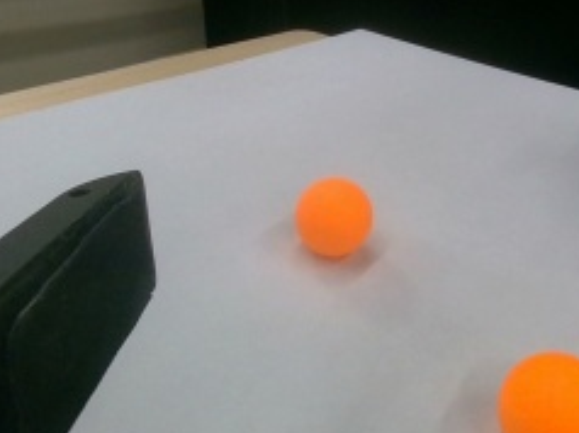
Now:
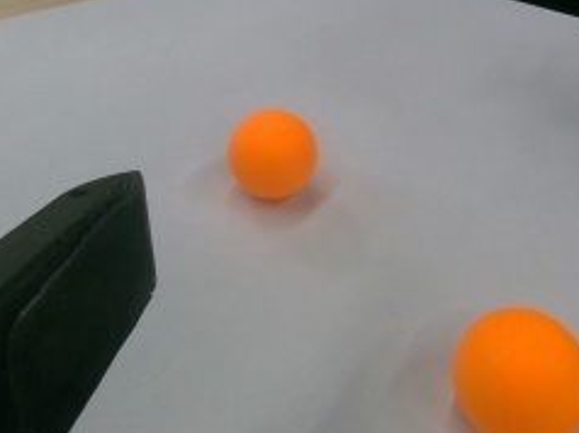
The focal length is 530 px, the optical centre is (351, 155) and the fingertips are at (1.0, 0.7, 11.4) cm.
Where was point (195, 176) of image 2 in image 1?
[262, 235]
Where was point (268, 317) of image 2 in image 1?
[329, 359]
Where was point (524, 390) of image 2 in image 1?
[562, 423]
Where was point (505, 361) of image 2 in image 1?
[545, 397]
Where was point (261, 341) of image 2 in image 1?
[323, 381]
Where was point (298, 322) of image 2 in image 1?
[356, 364]
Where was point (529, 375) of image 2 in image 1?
[566, 410]
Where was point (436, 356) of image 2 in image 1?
[483, 397]
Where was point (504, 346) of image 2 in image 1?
[544, 386]
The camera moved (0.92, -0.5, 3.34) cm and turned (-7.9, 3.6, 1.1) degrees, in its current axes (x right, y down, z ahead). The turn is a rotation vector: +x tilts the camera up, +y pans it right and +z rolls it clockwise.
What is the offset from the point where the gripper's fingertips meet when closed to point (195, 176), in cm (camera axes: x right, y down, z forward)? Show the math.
In image 1: (262, 235)
Lens distortion: small
With the camera's turn undone = (262, 235) rotated by (7.9, -3.6, -1.1) degrees = (229, 164)
Shift in x = 229 − 195 = 34 px
Pixels from centre = 229 − 351 = -122 px
Depth = (focal length × move right − pixels from centre × move ahead) / shift = (530 × 0.92 − (-122) × 3.34) / 34 = (487.6 − (-407.48)) / 34 = 895.08 / 34 = 26.3 cm
Right of the camera = (x − centre x) × depth / focal length = (195 − 351) × 26.3 / 530 = -7.7 cm
Down from the camera = (y − centre y) × depth / focal length = (176 − 155) × 26.3 / 530 = 1.0 cm
From the fingertips = (right, down, depth) − fingertips = (-7.7, 1.0, 26.3) − (1.0, 0.7, 11.4) = (-8.7, 0.3, 14.9) cm
Between the fingers? no
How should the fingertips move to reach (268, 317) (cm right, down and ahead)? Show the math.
In image 1: (329, 359)
Lens distortion: small
With the camera's turn undone = (329, 359) rotated by (7.9, -3.6, -1.1) degrees = (300, 280)
Shift in y = 280 − 317 = -37 px
Pixels from centre = 280 − 155 = 125 px
Depth = (focal length × move down − pixels from centre × move ahead) / shift = (530 × (-0.5) − 125 × 3.34) / (-37) = (-265 − 417.5) / (-37) = -682.5 / (-37) = 18.4 cm
Right of the camera = (x − centre x) × depth / focal length = (268 − 351) × 18.4 / 530 = -2.9 cm
Down from the camera = (y − centre y) × depth / focal length = (317 − 155) × 18.4 / 530 = 5.6 cm
From the fingertips = (right, down, depth) − fingertips = (-2.9, 5.6, 18.4) − (1.0, 0.7, 11.4) = (-3.9, 4.9, 7.0) cm
Between the fingers? no
